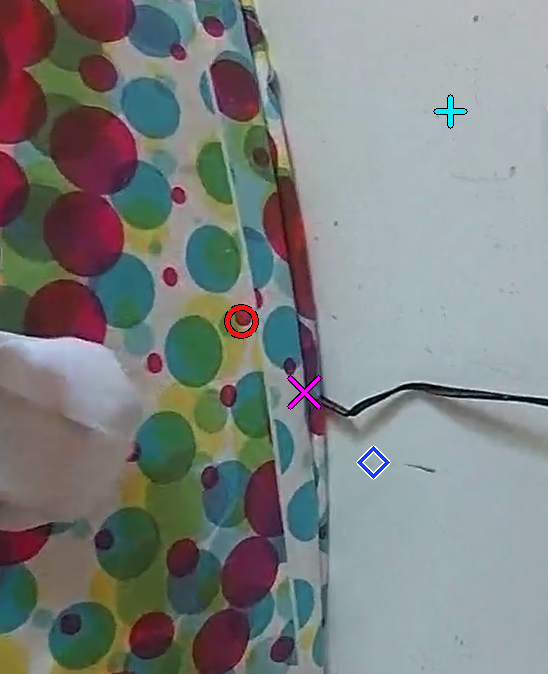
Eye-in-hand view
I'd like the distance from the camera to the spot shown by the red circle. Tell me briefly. Close to 0.217 metres.
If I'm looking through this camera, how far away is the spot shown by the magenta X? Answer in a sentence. It's about 0.234 metres away.
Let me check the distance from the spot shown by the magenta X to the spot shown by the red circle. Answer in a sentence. I get 0.039 metres.
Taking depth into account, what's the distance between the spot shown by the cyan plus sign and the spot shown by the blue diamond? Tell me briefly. 0.132 metres or so.
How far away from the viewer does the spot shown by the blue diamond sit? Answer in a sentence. It's about 0.228 metres away.
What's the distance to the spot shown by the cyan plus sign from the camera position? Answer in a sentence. It's roughly 0.188 metres from the lens.
